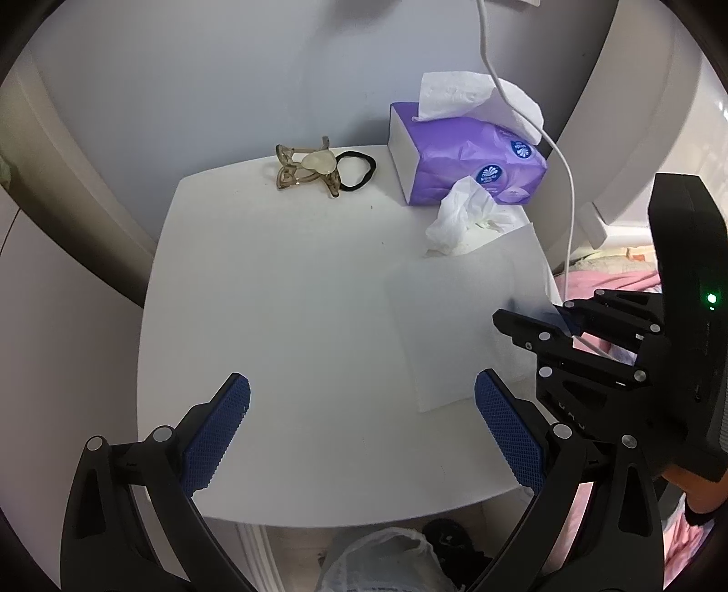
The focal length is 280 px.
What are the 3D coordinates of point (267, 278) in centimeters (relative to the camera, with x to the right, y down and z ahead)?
(-7.5, -1.3, 21.4)

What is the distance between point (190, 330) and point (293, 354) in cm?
9.2

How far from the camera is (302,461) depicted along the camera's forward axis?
16.0cm

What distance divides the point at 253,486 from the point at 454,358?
0.17 metres

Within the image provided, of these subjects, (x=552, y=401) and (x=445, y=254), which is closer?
(x=552, y=401)

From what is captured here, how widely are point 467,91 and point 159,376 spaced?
33.0 centimetres

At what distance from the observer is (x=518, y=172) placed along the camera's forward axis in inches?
8.09

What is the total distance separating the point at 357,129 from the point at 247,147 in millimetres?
125

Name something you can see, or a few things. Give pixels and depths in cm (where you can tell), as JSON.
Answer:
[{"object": "purple tissue pack", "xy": [463, 154], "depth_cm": 19.2}, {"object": "flat white tissue sheet", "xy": [460, 313], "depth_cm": 20.3}, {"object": "white cable", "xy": [572, 194]}, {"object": "plastic bag", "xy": [382, 559]}, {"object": "small white table", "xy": [282, 292], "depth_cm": 20.9}, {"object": "crumpled used tissue", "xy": [463, 214], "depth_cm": 21.8}]

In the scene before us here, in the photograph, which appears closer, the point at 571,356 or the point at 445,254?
the point at 571,356

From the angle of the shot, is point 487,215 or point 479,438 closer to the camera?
point 479,438

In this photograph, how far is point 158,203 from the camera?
292 millimetres

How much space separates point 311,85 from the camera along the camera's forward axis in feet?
0.70

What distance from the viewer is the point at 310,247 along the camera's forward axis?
8.87 inches

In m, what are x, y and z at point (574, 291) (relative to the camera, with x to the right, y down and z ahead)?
(0.237, -0.004, 0.249)

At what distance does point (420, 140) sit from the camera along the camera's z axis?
7.62 inches

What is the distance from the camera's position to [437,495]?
15.0 centimetres

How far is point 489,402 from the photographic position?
9.4 cm
